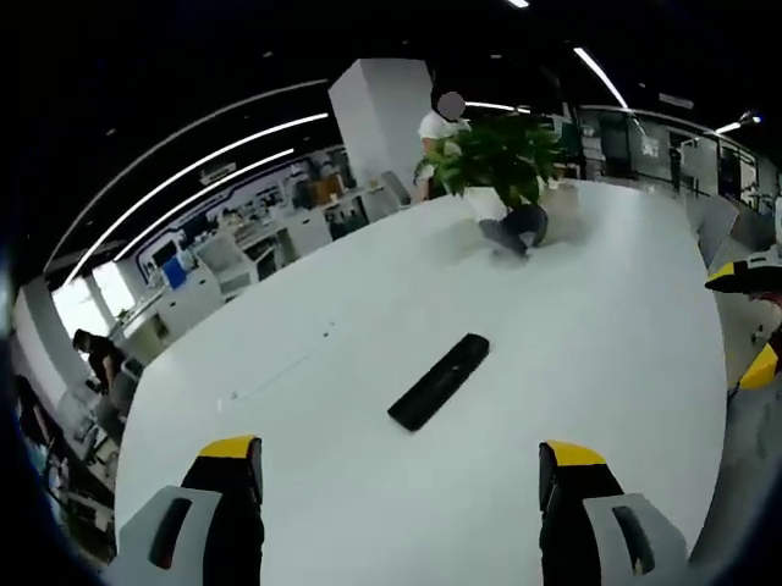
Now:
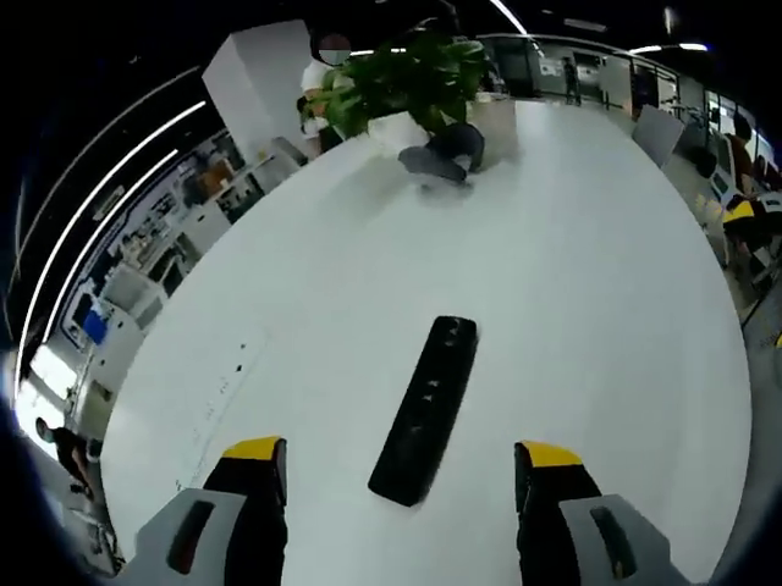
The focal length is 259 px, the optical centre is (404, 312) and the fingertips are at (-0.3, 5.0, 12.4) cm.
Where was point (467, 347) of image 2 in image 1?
[480, 354]
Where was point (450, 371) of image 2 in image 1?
[464, 363]
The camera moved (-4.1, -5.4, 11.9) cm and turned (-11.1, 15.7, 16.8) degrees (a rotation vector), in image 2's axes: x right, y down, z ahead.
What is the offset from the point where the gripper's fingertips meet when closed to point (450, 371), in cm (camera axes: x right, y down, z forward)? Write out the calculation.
Same point in image 1: (464, 363)
Lens distortion: small
With the camera's turn undone = (464, 363) rotated by (11.1, -15.7, -16.8) degrees = (397, 303)
Parallax in y = 303 - 371 = -68 px
Pixels from centre = 303 - 312 = -9 px
Depth = (focal length · move down - pixels from centre · move ahead) / parallax = (259 · (-5.4) - (-9) · 11.9) / (-68) = (-1398.6 - (-107.1)) / (-68) = -1291.5 / (-68) = 19.0 cm
Right of the camera ≈ 3.5 cm
Down from the camera ≈ 4.5 cm
From the fingertips = (right, down, depth) - fingertips = (3.5, 4.5, 19.0) - (-0.3, 5.0, 12.4) = (3.8, -0.5, 6.6) cm
Is that point where the fingertips would close? no
